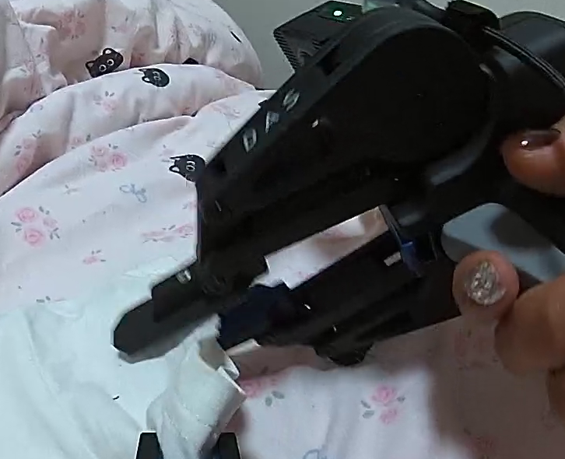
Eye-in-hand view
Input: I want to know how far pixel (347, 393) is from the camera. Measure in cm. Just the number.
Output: 17.2
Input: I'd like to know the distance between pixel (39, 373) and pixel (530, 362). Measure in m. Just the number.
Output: 0.162
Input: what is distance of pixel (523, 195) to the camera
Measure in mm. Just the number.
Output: 114
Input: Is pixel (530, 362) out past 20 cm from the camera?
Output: No
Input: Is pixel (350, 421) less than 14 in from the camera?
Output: Yes
